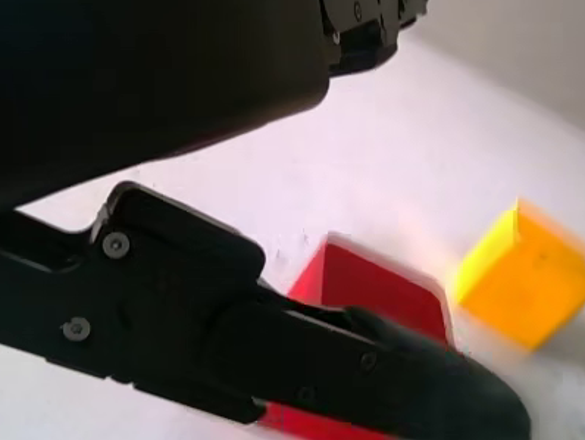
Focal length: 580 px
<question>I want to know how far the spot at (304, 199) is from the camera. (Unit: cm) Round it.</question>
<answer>21</answer>
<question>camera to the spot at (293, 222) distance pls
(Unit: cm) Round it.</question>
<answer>20</answer>
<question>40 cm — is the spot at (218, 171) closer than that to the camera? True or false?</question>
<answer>True.</answer>
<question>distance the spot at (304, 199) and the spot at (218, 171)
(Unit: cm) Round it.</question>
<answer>3</answer>
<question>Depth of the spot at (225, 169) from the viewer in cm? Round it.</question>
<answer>20</answer>
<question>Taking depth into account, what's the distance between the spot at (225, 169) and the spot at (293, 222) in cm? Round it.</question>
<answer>3</answer>
